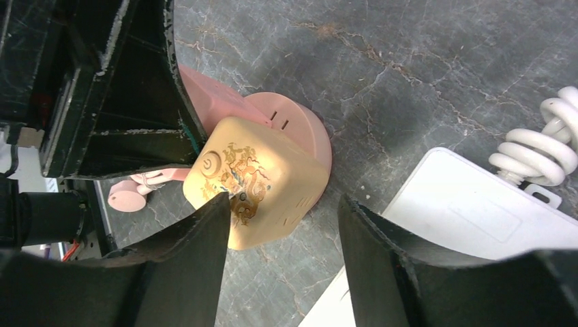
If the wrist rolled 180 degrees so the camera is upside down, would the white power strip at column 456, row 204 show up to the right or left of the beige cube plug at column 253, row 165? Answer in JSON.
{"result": "left"}
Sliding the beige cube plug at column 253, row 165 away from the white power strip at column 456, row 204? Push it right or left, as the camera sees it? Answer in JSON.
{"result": "left"}
